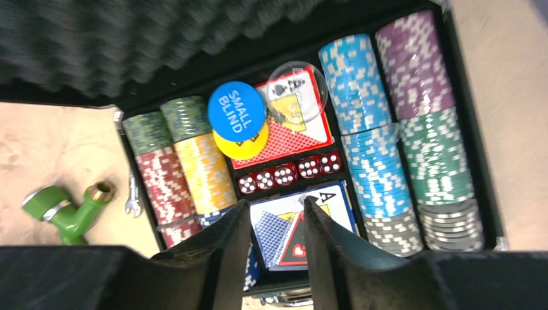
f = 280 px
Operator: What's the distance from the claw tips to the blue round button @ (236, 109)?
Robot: 4.4 in
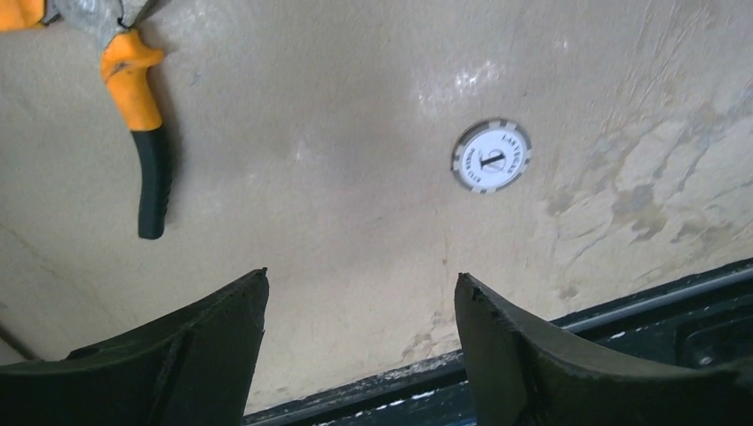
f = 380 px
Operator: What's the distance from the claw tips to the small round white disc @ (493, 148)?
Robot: 3.7 in
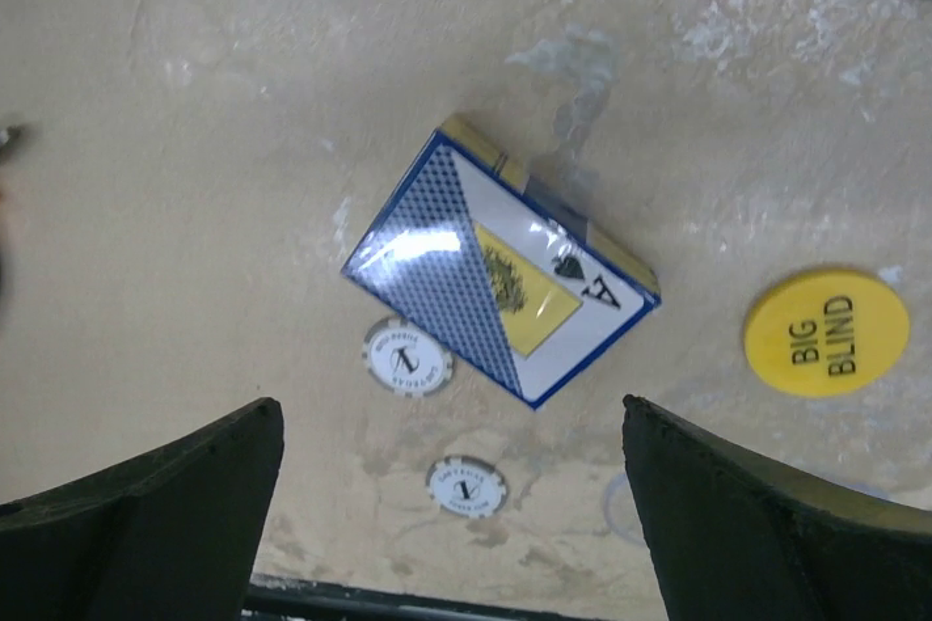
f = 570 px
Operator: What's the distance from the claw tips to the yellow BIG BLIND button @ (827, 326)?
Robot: 5.4 in
